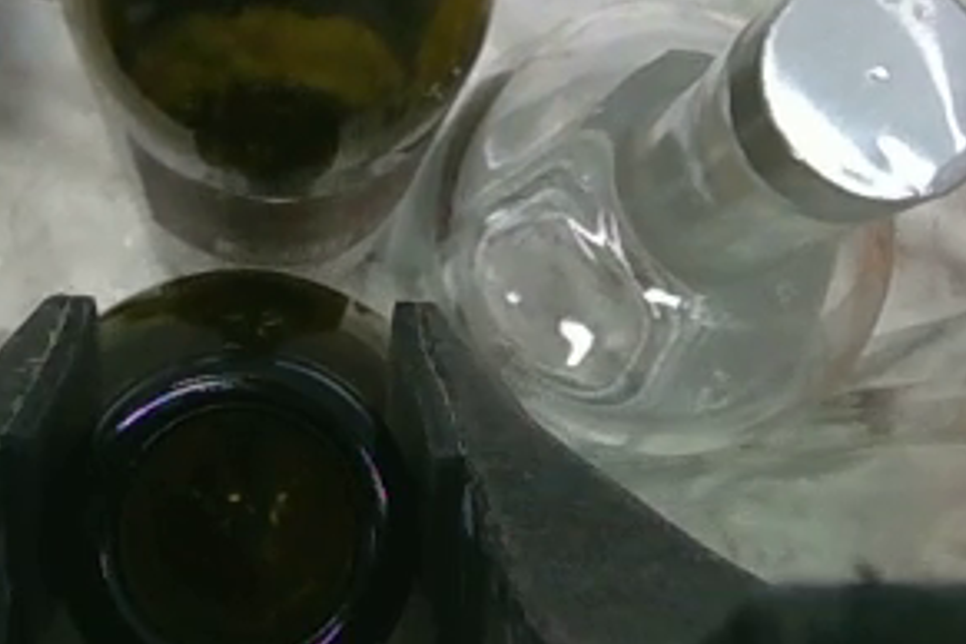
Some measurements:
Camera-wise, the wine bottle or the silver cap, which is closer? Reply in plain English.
the wine bottle
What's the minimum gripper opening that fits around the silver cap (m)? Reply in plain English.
Close to 0.034 metres.
